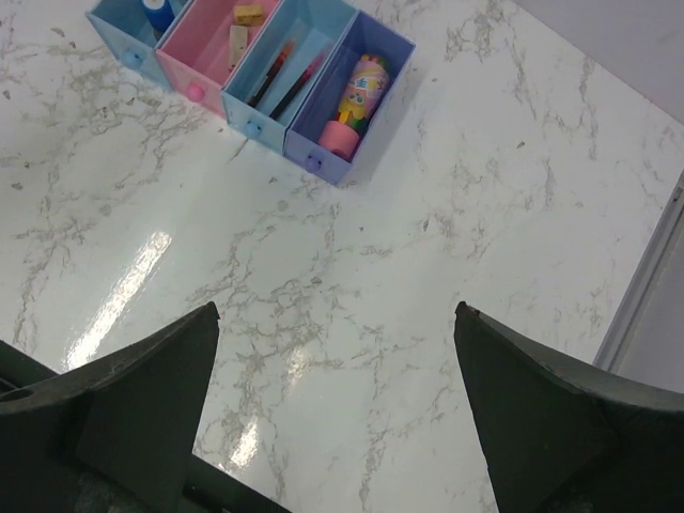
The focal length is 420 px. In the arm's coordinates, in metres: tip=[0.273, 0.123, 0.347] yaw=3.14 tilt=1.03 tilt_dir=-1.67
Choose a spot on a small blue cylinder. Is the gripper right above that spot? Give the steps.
Small blue cylinder: at (162, 21)
Spot straight below the gripper: (292, 320)
Gap right in the image: about -0.142 m
Gap up in the image: about 0.314 m
Image right, in the arm's axes = (cos(yaw), sin(yaw)) = (cos(3.14), sin(3.14)) = (-1.000, 0.002)
Image up, in the arm's axes = (-sin(yaw), cos(yaw)) = (-0.002, -1.000)
Move = gap right * image right + gap up * image up = -0.142 * (-1.000, 0.002) + 0.314 * (-0.002, -1.000) = (0.141, -0.314) m
Target = tip + move = (0.273, 0.123) + (0.141, -0.314) = (0.414, -0.191) m
Length of the move = sqrt(0.141^2 + (-0.314)^2) = 0.344 m
Lined up (within 0.02 m)? 0.344 >= 0.02, so no
